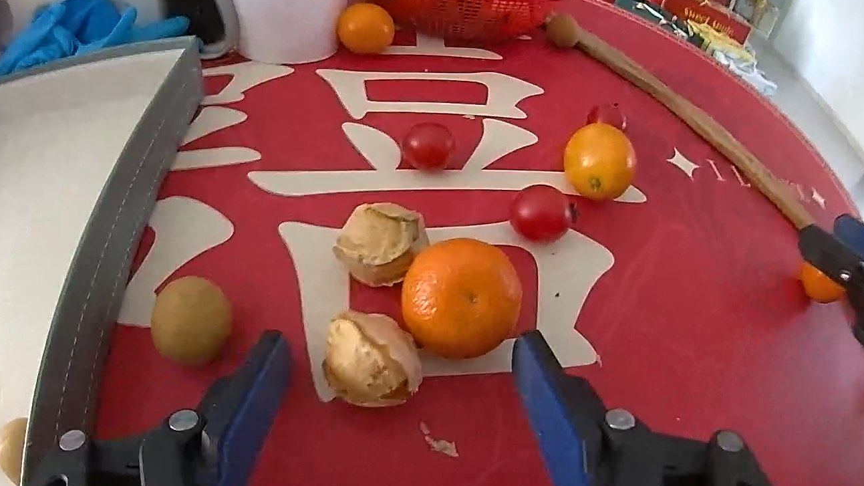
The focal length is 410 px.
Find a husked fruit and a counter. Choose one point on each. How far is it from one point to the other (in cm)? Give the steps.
Husked fruit: at (369, 367), depth ≈ 9.9 cm
Counter: at (677, 380), depth ≈ 12.2 cm
Offset across the image ≈ 11.4 cm
Depth offset = 12.2 − 9.9 = 2.3 cm
Total distance = √(offset across the image² + depth offset²) = √(11.4² + 2.3²) = 11.6 cm
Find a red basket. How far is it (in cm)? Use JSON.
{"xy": [464, 5], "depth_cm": 21.4}
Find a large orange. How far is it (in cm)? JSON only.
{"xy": [461, 297], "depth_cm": 10.7}
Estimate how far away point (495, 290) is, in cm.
10.9
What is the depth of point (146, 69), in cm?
17.5
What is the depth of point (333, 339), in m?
0.104
